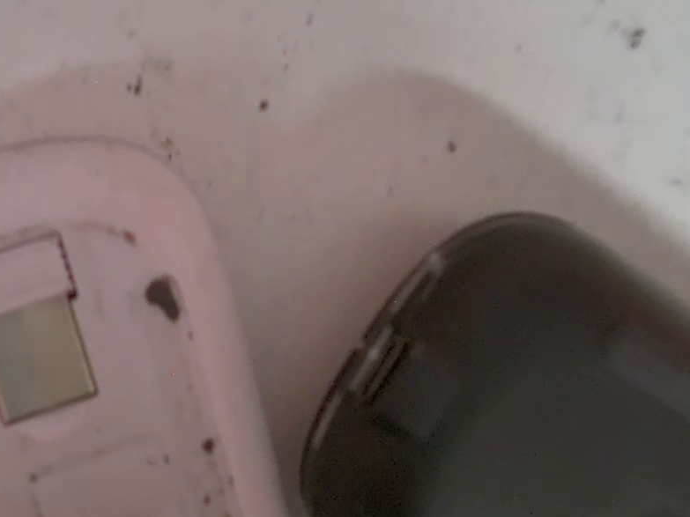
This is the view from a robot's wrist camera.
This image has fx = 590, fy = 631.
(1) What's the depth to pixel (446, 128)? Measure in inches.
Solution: 4.1 in
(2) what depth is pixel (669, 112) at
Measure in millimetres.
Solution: 116 mm
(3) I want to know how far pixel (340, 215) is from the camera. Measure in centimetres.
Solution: 10.0 cm
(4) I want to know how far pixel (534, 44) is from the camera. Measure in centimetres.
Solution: 10.7 cm
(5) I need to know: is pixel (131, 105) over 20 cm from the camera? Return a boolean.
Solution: false
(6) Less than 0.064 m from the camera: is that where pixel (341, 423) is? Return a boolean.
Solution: false
